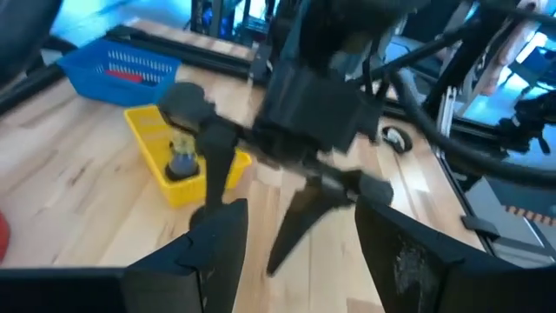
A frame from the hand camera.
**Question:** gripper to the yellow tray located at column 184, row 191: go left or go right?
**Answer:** left

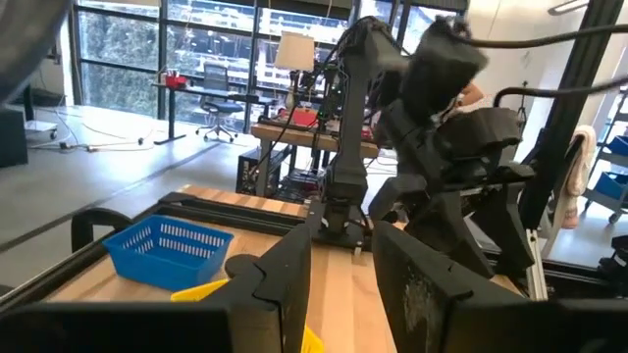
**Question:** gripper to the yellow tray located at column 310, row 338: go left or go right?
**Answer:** left

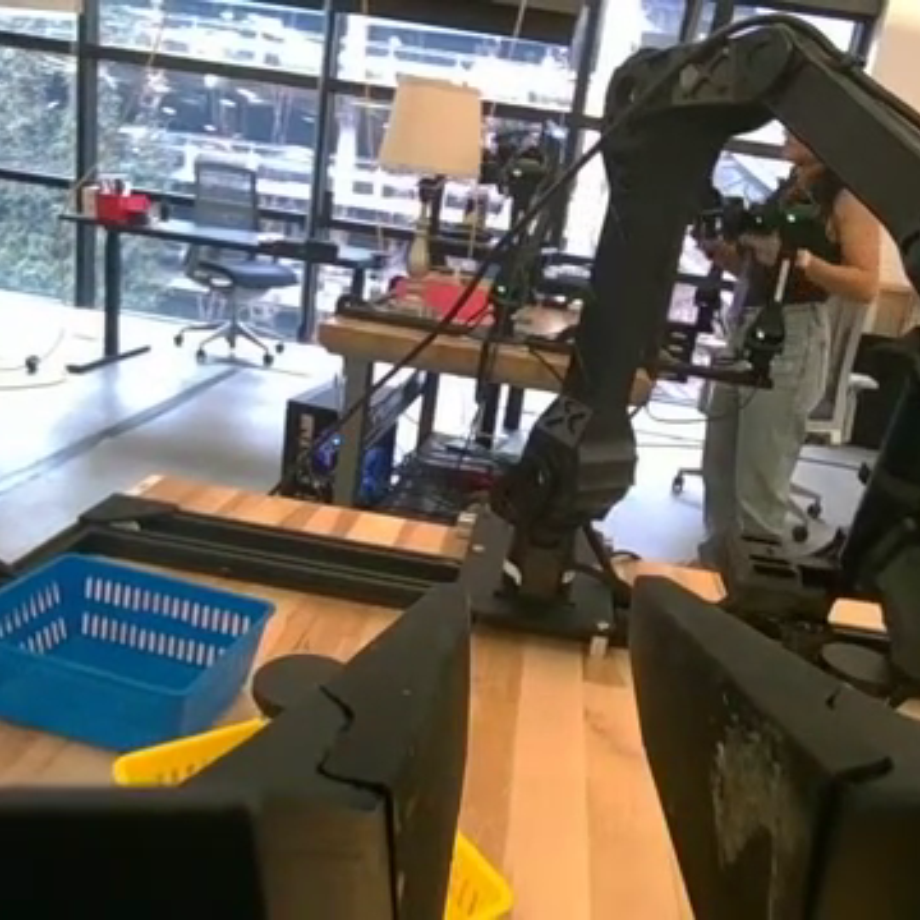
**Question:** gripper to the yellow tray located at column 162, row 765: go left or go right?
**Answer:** left

